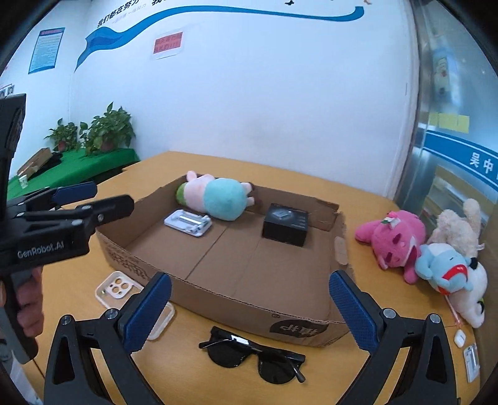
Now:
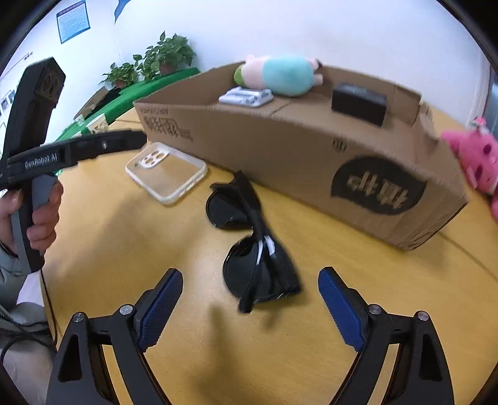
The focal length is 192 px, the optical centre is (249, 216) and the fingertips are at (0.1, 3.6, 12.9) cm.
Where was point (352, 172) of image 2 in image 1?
[282, 324]
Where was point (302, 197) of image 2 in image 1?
[248, 330]
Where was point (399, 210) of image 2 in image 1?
[313, 334]
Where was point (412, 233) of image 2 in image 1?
[324, 340]
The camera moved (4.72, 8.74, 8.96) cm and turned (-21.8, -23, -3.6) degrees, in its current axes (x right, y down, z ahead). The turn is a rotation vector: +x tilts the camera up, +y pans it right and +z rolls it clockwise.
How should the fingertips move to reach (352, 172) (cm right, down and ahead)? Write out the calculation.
In image 1: (282, 324)
Lens distortion: too large to triangulate
Depth by eye ≈ 11.9 cm
Right of the camera ≈ 7.3 cm
Down from the camera ≈ -3.1 cm
Offset = (right, down, depth) − fingertips = (7.3, -3.1, 11.9) − (0.1, 3.6, 12.9) = (7.2, -6.7, -1.0) cm
Between the fingers? no
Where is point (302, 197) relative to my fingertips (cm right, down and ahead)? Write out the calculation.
In image 1: (248, 330)
Lens distortion: too large to triangulate
Depth by eye ≈ 17.5 cm
Right of the camera ≈ 5.0 cm
Down from the camera ≈ -1.8 cm
Offset = (right, down, depth) − fingertips = (5.0, -1.8, 17.5) − (0.1, 3.6, 12.9) = (4.9, -5.4, 4.6) cm
Between the fingers? no
